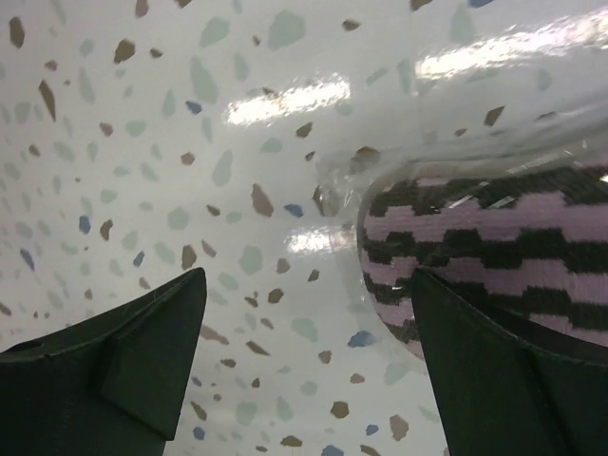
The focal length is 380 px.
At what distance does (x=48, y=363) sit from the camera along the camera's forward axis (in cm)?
6.0

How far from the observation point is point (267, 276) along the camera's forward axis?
0.238 m

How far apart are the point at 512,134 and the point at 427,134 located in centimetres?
3.7

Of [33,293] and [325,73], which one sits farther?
[33,293]

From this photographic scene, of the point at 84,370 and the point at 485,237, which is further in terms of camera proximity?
the point at 485,237

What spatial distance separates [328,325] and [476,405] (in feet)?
0.479

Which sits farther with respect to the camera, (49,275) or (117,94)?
(49,275)

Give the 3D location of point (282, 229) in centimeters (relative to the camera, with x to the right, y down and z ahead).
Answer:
(-1.7, -0.3, 22.3)

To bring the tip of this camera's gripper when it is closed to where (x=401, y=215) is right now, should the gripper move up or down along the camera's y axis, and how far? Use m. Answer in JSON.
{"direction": "up", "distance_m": 0.025}

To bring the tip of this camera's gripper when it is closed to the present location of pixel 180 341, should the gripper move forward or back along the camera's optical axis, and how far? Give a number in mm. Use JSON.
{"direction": "back", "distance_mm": 30}

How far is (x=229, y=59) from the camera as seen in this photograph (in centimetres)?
20.1

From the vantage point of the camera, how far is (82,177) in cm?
26.8

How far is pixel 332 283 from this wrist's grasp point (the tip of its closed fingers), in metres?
0.076

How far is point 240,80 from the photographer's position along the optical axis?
0.665 feet

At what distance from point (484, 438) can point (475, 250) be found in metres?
0.062

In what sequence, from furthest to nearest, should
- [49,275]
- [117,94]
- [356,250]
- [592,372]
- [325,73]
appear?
[49,275] > [117,94] > [356,250] > [325,73] > [592,372]

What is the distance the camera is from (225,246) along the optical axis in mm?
242

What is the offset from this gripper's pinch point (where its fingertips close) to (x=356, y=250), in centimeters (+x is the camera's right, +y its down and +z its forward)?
(2.7, -0.9, 6.1)

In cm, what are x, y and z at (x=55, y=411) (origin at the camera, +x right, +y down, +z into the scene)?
(-4.3, 3.0, 6.2)

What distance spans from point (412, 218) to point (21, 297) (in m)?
0.377

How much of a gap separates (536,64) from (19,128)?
1.096 ft

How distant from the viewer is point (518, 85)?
159 mm

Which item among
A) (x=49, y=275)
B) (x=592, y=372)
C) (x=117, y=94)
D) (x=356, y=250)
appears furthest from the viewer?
(x=49, y=275)

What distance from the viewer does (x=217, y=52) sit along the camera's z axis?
202mm

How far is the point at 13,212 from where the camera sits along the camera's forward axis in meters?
0.308

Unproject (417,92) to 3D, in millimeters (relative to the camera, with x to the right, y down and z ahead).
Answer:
(50, -66, 174)

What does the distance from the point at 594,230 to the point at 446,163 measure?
0.076 m
